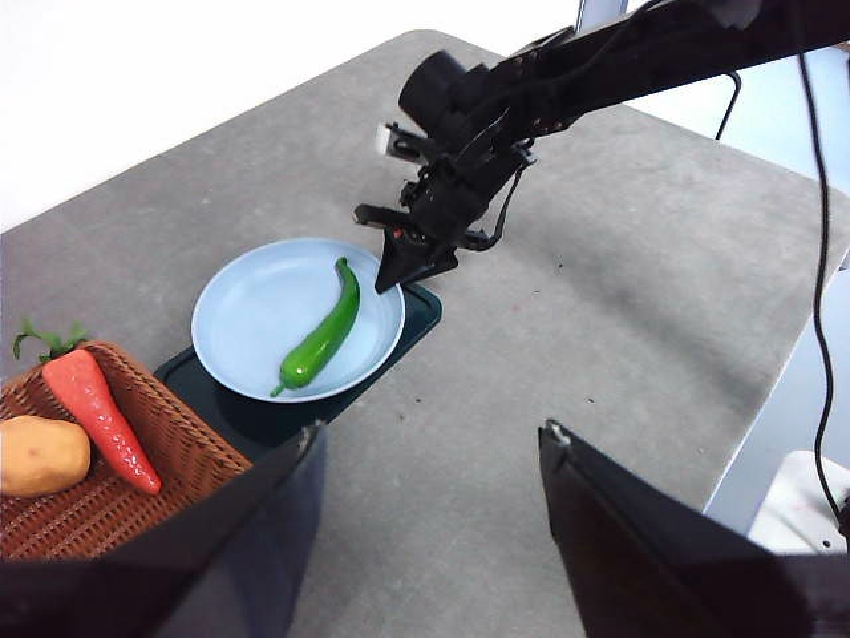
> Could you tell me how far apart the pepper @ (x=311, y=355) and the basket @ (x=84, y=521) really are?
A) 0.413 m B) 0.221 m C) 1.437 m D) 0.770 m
B) 0.221 m
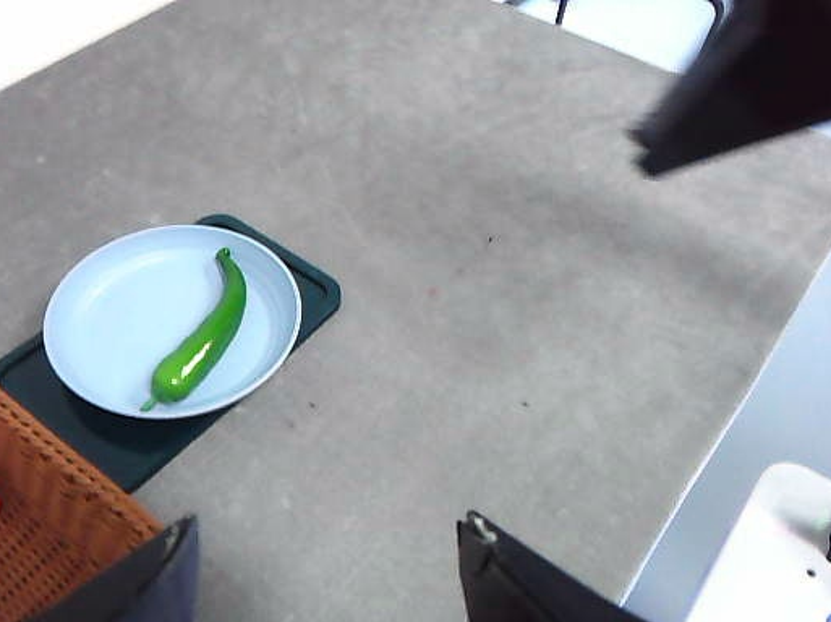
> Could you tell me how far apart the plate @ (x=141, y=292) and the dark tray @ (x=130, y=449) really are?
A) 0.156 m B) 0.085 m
A) 0.156 m
